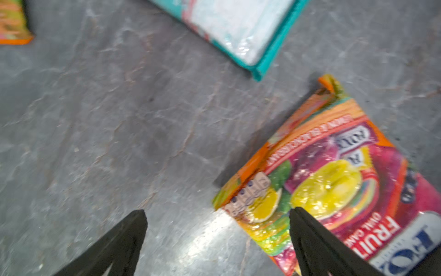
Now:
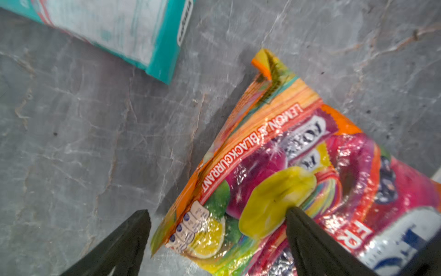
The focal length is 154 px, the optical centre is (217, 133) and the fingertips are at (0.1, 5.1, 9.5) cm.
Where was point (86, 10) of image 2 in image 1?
[220, 17]
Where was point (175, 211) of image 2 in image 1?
[238, 178]
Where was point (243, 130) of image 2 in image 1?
[308, 125]
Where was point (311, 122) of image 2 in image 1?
[358, 129]
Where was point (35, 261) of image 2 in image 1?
[97, 203]
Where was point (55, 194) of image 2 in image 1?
[134, 148]
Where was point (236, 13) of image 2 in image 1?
[312, 44]
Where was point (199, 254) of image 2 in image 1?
[255, 217]
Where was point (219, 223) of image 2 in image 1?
[275, 194]
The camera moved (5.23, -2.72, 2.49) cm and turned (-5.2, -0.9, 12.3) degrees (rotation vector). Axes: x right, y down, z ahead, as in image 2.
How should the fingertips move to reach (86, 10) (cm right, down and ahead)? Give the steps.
Match in image 1: (220, 17)
Lens distortion: small
Without the rotation = (220, 17) rotated by (5.2, 0.9, -12.3) degrees = (194, -4)
Parallax in x = 194 − 86 = 108 px
Pixels from centre = 194 − 217 = -23 px
Depth = (focal length × move right − pixels from centre × move ahead) / parallax = (154 × 5.23 − (-23) × 2.49) / 108 = (805.42 − (-57.27)) / 108 = 862.69 / 108 = 8.0 cm
Right of the camera ≈ -6.8 cm
Down from the camera ≈ -6.0 cm
From the fingertips = (right, down, depth) − fingertips = (-6.8, -6.0, 8.0) − (0.1, 5.1, 9.5) = (-6.9, -11.1, -1.5) cm
Would the fingertips close on that exact spot? no
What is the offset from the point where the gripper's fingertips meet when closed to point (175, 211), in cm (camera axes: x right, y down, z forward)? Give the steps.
Match in image 1: (238, 178)
Lens distortion: small
Without the rotation = (238, 178) rotated by (5.2, 0.9, -12.3) degrees = (247, 158)
Parallax in x = 247 − 175 = 72 px
Pixels from centre = 247 − 217 = 30 px
Depth = (focal length × move right − pixels from centre × move ahead) / parallax = (154 × 5.23 − 30 × 2.49) / 72 = (805.42 − 74.7) / 72 = 730.72 / 72 = 10.1 cm
Right of the camera ≈ -2.7 cm
Down from the camera ≈ 4.7 cm
From the fingertips = (right, down, depth) − fingertips = (-2.7, 4.7, 10.1) − (0.1, 5.1, 9.5) = (-2.8, -0.4, 0.6) cm
Would the fingertips close on that exact spot? maybe
